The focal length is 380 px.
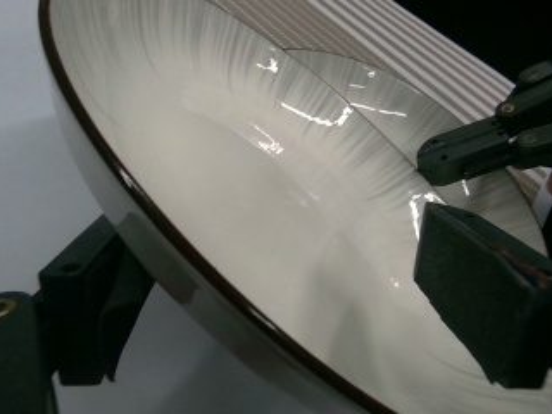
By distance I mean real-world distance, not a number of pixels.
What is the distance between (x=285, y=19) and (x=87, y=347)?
12.58 inches

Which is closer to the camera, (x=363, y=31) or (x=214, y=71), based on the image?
(x=214, y=71)

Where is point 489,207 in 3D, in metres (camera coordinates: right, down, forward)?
(0.113, 0.000, 0.207)

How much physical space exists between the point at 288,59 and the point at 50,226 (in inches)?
5.51

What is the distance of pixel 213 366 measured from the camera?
137mm

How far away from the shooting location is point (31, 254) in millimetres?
136

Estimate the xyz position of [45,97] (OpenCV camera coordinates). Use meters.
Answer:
(-0.118, -0.056, 0.183)

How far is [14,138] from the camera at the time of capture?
16.2cm

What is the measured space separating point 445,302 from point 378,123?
148mm

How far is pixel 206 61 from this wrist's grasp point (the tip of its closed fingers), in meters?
0.101

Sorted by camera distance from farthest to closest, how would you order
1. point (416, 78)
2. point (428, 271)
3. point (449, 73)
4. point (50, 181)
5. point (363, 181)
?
point (449, 73) → point (416, 78) → point (363, 181) → point (50, 181) → point (428, 271)

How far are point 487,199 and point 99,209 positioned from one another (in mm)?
196

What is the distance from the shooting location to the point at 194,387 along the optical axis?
5.14 inches

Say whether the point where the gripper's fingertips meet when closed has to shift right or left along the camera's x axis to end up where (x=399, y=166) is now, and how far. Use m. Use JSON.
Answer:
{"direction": "right", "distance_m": 0.064}

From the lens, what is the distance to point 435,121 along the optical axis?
21.8 centimetres

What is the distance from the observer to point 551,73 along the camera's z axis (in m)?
0.187

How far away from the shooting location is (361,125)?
0.206m

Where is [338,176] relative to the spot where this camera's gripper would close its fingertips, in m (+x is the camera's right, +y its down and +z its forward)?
(0.031, -0.024, 0.088)

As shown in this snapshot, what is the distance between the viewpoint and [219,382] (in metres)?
0.135

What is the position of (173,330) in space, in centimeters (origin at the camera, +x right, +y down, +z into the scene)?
(-3.9, 4.7, 14.0)

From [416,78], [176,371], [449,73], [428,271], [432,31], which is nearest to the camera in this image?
[428,271]

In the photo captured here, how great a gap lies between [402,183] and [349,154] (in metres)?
0.032

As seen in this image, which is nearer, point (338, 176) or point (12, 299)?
point (12, 299)

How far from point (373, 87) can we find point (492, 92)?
238 millimetres

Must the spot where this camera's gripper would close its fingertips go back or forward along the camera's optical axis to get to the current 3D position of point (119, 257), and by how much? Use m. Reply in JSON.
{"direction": "back", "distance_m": 0.037}

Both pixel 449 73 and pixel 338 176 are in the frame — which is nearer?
pixel 338 176

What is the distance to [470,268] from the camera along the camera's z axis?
80mm
